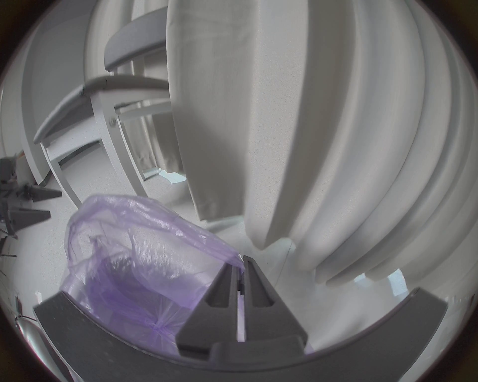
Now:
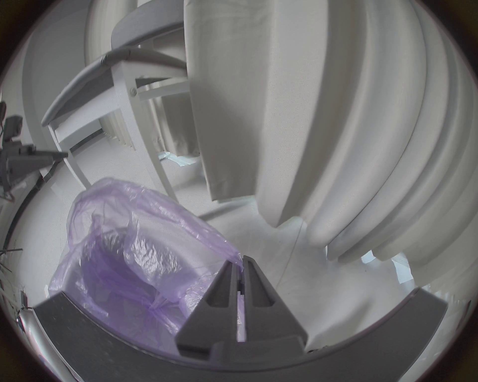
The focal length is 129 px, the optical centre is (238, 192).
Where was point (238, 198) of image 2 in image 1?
[227, 217]
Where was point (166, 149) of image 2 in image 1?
[157, 165]
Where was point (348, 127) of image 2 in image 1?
[334, 150]
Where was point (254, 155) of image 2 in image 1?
[240, 177]
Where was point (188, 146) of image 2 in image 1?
[178, 164]
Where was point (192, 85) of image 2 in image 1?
[174, 110]
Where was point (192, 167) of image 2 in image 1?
[183, 184]
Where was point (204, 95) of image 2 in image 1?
[186, 120]
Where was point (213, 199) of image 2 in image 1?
[201, 219]
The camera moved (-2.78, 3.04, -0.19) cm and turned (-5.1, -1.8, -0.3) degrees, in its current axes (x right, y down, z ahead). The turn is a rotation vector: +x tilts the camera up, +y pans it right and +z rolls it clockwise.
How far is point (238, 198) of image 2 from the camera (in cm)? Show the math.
Match in image 1: (227, 217)
Lens distortion: small
Without the rotation = (227, 217) rotated by (5.1, 1.8, 0.3) degrees = (231, 205)
Disparity in x = 231 - 238 = -7 px, too small to triangulate
Depth by eye ~ 47.8 cm
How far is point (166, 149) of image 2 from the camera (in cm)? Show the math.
Match in image 1: (157, 165)
Lens distortion: too large to triangulate
Depth by eye ~ 64.7 cm
